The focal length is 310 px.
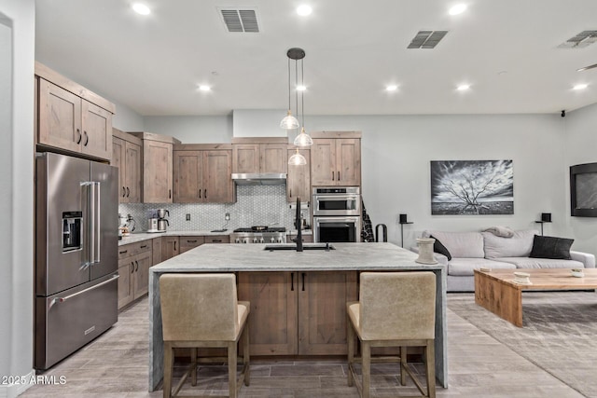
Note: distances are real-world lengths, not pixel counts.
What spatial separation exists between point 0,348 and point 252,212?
12.3 feet

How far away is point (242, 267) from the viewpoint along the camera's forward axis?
2148 mm

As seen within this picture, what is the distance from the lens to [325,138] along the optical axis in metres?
5.07

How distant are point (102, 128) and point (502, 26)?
410cm

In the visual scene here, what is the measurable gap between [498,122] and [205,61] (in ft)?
17.2

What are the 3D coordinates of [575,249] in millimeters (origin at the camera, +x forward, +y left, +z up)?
(5469, -4931, -898)

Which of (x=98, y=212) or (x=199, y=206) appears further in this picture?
(x=199, y=206)

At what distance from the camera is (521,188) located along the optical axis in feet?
18.6

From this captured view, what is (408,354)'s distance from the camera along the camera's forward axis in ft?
8.12

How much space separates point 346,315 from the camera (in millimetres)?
2412

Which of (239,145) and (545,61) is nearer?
(545,61)

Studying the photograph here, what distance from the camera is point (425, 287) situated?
6.02 feet

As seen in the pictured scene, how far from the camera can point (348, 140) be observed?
5.07 metres

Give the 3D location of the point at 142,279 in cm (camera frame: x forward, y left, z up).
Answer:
(425, 217, -111)

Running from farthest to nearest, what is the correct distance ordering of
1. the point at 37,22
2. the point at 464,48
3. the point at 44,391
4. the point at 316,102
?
the point at 316,102
the point at 464,48
the point at 37,22
the point at 44,391

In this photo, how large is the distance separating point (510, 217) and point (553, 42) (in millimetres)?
3408

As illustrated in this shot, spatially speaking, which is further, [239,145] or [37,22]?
[239,145]

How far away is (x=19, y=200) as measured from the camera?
220 centimetres

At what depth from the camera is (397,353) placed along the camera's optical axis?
2.47 metres

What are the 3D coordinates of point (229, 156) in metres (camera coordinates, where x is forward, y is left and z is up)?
(5.23, 1.19, 0.73)

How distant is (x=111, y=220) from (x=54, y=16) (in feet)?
6.22

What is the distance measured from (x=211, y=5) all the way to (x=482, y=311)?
4.39 meters

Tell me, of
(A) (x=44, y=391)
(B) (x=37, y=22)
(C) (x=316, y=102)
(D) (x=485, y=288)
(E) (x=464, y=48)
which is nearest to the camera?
(A) (x=44, y=391)
